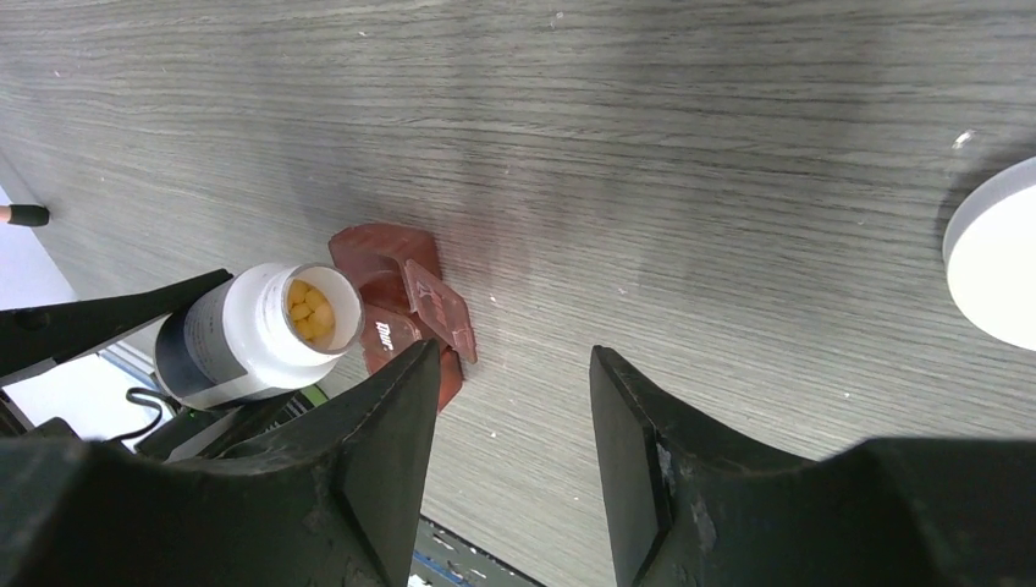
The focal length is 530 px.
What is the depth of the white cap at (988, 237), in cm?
10.9
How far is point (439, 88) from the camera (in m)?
0.167
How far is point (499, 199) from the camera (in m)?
0.179
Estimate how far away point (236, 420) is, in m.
0.208
